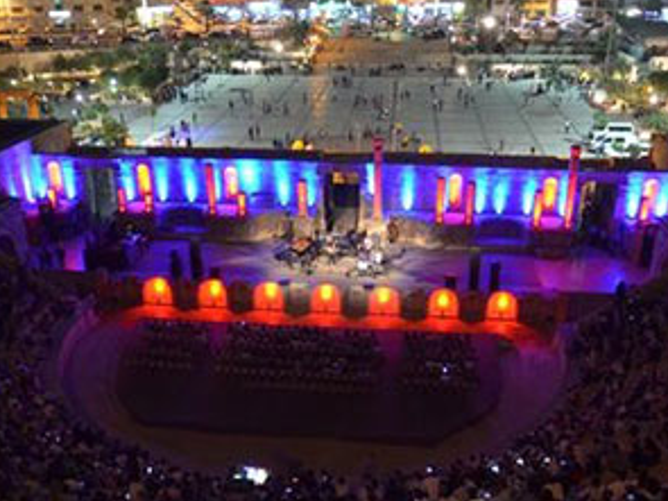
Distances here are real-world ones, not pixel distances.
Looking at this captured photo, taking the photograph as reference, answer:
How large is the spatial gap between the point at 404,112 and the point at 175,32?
3011 centimetres

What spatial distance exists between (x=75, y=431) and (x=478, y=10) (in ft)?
226

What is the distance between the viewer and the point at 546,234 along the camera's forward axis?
29.7 metres

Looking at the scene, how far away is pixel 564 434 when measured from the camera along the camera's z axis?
655 inches

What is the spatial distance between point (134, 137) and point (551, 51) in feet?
114

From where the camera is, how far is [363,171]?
100 ft

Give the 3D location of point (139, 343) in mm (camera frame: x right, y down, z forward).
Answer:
(-5847, 2743, 22811)

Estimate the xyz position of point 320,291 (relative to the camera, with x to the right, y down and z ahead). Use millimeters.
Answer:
(-440, 1293, 24770)

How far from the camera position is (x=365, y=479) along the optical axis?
51.7ft

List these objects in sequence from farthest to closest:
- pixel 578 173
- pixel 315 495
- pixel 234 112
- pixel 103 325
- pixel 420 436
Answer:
pixel 234 112, pixel 578 173, pixel 103 325, pixel 420 436, pixel 315 495

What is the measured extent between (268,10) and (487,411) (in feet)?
215

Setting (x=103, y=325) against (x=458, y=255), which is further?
(x=458, y=255)

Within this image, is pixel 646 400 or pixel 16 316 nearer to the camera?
pixel 646 400

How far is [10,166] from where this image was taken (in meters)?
28.8

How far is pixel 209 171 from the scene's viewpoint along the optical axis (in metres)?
31.3

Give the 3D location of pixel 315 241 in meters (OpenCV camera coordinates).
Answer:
(-0.70, -0.41, 29.48)

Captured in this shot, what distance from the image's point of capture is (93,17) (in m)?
72.6

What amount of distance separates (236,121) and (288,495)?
3483 centimetres

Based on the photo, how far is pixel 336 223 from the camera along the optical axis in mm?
31740

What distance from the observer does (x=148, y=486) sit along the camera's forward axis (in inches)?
576

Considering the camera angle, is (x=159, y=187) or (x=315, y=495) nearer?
(x=315, y=495)

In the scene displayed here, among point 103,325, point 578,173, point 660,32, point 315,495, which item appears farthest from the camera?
point 660,32

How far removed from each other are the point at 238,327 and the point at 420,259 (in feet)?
32.0
